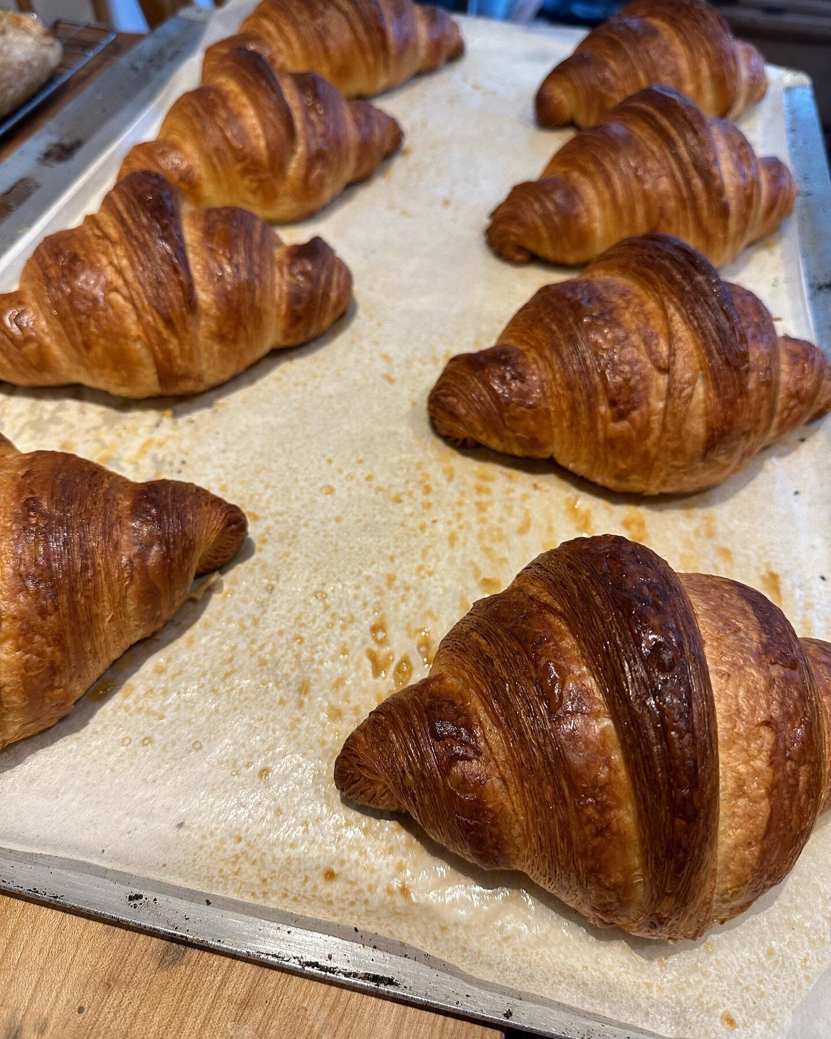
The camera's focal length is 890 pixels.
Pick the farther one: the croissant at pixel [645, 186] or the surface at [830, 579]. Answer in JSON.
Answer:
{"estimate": "croissant at pixel [645, 186]"}
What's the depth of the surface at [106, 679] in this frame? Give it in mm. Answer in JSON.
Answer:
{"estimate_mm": 307}
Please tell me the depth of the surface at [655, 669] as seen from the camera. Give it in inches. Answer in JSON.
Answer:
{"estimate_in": 9.7}
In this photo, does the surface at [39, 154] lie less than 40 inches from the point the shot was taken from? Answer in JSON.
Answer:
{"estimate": true}
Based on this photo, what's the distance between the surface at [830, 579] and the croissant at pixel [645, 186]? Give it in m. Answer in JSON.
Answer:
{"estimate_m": 0.198}
